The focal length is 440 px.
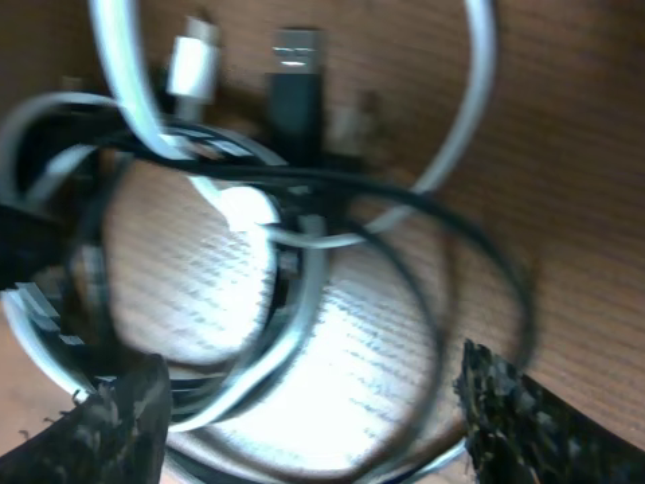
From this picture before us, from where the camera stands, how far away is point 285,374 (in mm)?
149

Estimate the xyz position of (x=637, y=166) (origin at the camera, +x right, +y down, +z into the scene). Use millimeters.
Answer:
(83, -20, 117)

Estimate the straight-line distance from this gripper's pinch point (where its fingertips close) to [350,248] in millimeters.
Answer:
54

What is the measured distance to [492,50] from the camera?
118mm

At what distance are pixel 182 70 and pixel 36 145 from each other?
0.054 m

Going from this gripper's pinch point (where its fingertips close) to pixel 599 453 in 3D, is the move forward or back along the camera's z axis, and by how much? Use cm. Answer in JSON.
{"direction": "back", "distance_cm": 3.3}

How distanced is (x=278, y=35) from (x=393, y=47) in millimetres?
33

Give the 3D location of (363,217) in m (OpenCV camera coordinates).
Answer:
(0.012, -0.008, 0.133)

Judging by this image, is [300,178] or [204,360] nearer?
[300,178]

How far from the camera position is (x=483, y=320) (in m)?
0.133

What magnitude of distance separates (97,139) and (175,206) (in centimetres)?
3.1

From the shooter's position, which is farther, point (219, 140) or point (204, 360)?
point (204, 360)

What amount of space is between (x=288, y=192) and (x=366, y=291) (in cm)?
4.0

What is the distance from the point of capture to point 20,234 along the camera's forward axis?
126 mm

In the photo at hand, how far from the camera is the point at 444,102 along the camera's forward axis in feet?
0.402

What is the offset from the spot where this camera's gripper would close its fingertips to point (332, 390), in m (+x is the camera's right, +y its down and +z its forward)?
(0.008, 0.016, 0.052)

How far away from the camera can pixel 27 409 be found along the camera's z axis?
17.7cm

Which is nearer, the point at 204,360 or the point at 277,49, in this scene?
the point at 277,49

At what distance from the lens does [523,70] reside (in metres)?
0.117

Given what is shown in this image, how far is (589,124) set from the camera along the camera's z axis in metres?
0.117

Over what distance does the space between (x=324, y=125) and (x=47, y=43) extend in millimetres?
99

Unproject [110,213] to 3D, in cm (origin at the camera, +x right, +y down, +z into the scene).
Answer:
(-7.4, -1.0, 14.9)

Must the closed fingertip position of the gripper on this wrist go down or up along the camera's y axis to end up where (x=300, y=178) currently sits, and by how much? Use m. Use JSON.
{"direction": "up", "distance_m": 0.052}

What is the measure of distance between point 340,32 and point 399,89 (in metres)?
0.023

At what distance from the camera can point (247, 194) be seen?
0.412 feet
